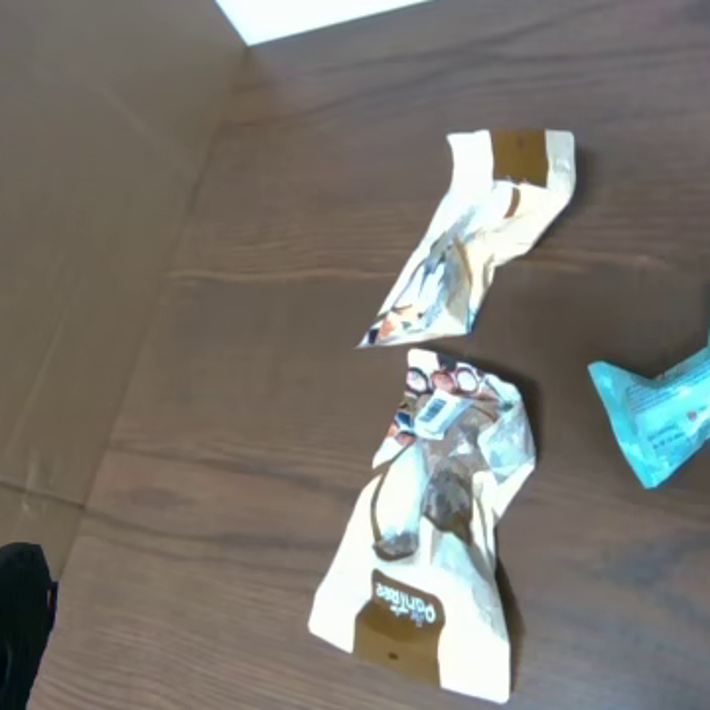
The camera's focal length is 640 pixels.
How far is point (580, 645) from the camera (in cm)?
39.4
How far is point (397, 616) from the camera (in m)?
0.427
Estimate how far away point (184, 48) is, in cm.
73.2
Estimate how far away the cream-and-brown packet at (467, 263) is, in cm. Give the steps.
Physical size ≈ 17.7 cm
Edges: (437, 336), (525, 131)
Apparent size = √((525 - 437)² + (336 - 131)²) = 223 px
Distance = focal length · physical size / apparent size = 640 · 17.7 / 223 = 50.8 cm
